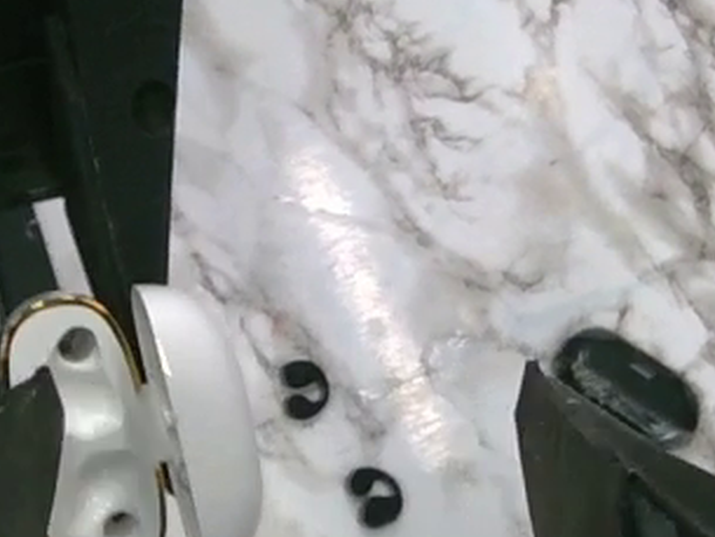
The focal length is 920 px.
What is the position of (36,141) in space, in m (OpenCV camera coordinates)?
(-0.069, -0.027, 0.195)

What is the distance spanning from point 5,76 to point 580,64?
0.362 metres

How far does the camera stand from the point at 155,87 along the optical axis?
6.37 inches

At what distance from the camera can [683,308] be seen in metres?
0.436

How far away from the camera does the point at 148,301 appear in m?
0.157

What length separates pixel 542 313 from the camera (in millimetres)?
435

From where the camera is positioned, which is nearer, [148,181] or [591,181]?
[148,181]

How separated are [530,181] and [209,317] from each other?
32.3 centimetres

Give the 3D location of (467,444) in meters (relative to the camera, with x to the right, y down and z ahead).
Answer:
(0.049, 0.079, 0.414)

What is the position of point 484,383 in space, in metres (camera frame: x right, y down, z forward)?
(0.058, 0.053, 0.424)

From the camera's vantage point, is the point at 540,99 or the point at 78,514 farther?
the point at 540,99

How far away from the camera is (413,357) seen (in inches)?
16.83

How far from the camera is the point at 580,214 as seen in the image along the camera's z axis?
452 mm

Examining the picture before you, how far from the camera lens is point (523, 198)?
0.455 metres

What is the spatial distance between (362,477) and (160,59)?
27.7 cm

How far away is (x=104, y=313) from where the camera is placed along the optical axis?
16.3 cm

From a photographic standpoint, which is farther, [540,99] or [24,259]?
[540,99]

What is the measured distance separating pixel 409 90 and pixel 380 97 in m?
0.015

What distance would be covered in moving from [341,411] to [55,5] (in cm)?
28.6

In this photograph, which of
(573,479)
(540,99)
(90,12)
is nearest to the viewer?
(573,479)

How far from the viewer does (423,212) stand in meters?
0.452

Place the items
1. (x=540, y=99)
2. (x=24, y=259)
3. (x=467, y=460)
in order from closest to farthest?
(x=467, y=460)
(x=24, y=259)
(x=540, y=99)

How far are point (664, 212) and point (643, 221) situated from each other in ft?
0.038
